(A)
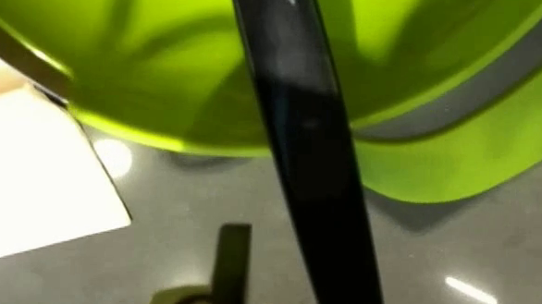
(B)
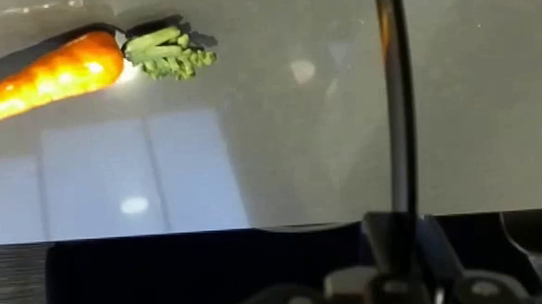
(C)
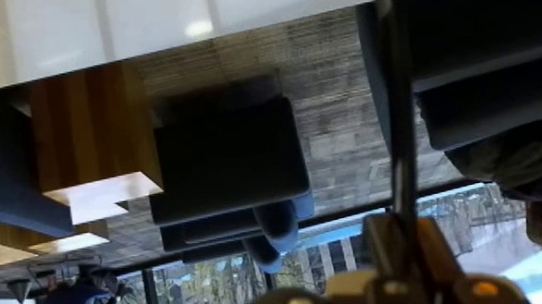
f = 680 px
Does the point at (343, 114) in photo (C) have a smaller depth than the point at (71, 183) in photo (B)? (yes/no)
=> No
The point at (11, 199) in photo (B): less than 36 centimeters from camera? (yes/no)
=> No
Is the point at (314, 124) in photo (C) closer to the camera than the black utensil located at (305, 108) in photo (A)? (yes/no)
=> No
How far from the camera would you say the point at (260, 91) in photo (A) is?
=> 17 centimeters
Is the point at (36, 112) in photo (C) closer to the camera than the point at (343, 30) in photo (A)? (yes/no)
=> No
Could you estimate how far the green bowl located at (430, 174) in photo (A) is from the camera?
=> 19 centimeters
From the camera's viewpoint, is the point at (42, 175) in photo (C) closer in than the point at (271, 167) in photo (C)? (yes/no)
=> Yes
